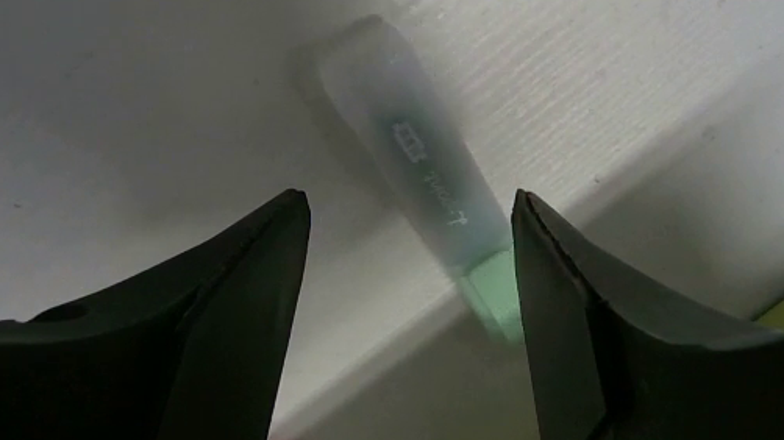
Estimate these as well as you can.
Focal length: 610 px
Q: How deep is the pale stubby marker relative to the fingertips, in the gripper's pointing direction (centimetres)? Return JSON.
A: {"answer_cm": 1.5}
